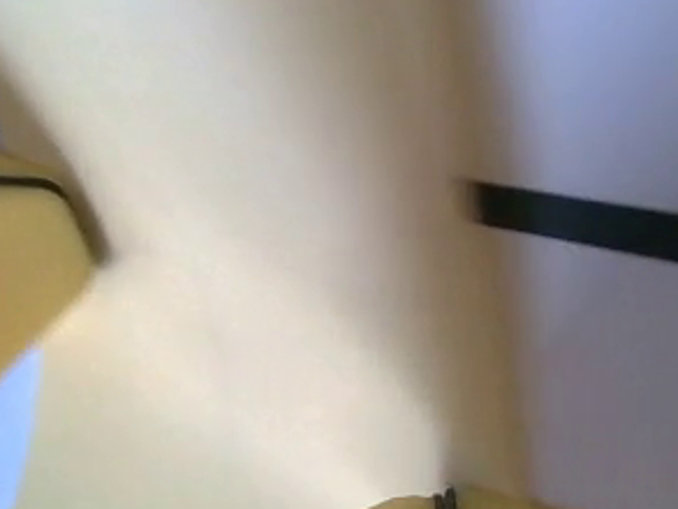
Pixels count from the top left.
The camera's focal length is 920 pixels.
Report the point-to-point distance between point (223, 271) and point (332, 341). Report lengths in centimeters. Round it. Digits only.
2
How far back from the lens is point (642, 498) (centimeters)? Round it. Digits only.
8
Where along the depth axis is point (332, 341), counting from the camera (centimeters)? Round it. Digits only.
10
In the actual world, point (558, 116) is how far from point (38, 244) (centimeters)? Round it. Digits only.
8
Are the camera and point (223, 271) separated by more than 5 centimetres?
Yes.
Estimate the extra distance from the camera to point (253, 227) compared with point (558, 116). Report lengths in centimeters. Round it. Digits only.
3
